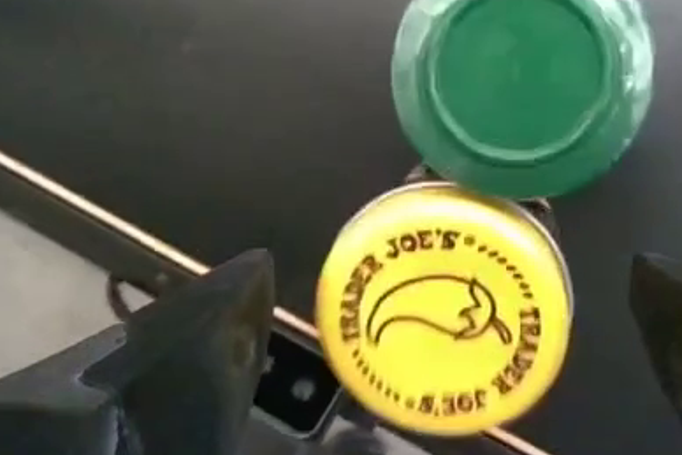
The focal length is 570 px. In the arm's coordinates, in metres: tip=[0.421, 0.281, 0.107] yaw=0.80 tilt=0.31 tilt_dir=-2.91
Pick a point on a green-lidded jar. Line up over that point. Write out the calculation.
Green-lidded jar: at (524, 36)
Going straight down, the gripper lands at: (459, 276)
Error right in the picture: about 0.011 m
Error up in the picture: about 0.044 m
Picture right, in the arm's axes = (cos(yaw), sin(yaw)) = (cos(0.80), sin(0.80)) = (0.697, 0.717)
Picture up, in the arm's axes = (-sin(yaw), cos(yaw)) = (-0.717, 0.697)
Move = error right * picture right + error up * picture up = 0.011 * (0.697, 0.717) + 0.044 * (-0.717, 0.697) = (-0.024, 0.039) m
Target = tip + move = (0.421, 0.281) + (-0.024, 0.039) = (0.397, 0.320) m
Length of the move = sqrt((-0.024)^2 + 0.039^2) = 0.046 m
Lined up to begin with (within 0.02 m)? 0.046 >= 0.02, so no
